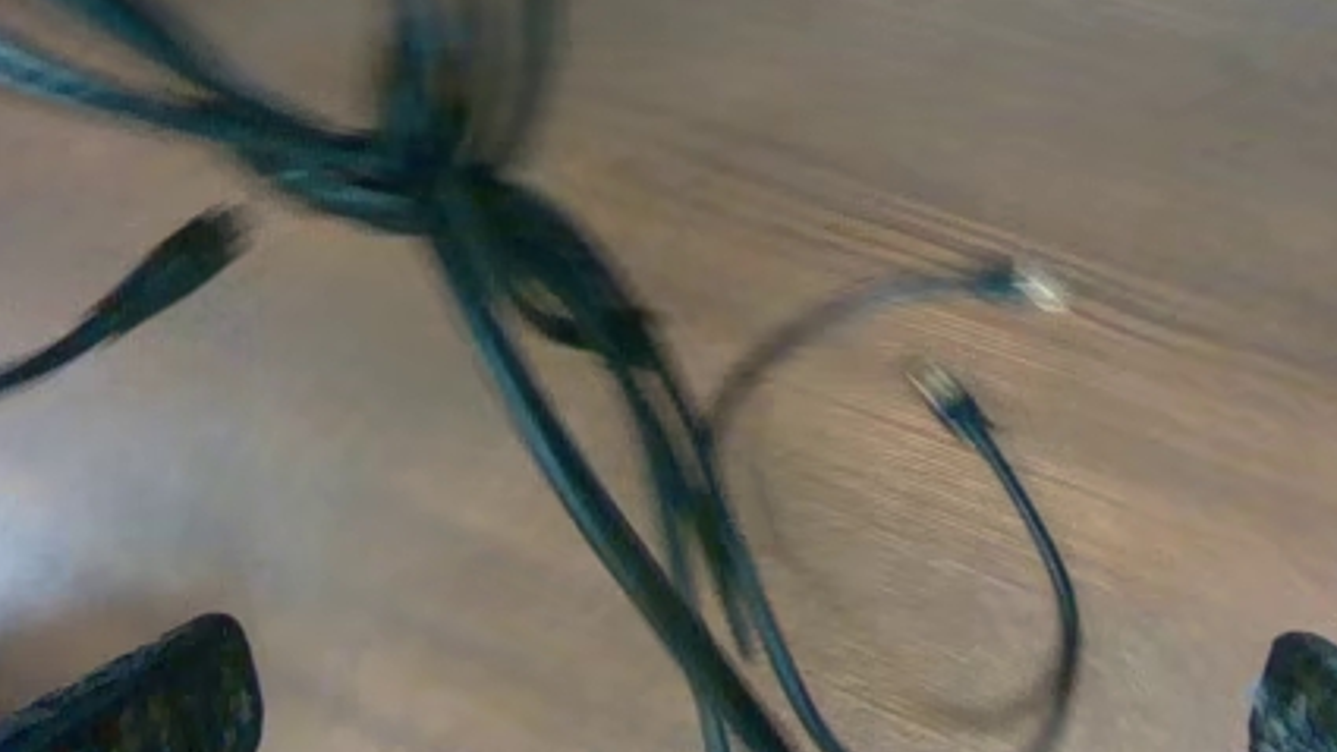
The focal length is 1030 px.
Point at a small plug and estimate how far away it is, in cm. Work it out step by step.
Location: (184, 262)
Edge pixels: (103, 323), (244, 217)
Span in pixels = sqrt((244 - 103)^2 + (323 - 217)^2) = 176 px
True span ≈ 8.2 cm
Distance = focal length * true span / span in pixels = 1030 * 8.2 / 176 = 48.0 cm
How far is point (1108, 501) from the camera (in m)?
0.40
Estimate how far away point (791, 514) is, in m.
0.41
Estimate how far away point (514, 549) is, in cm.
41.6
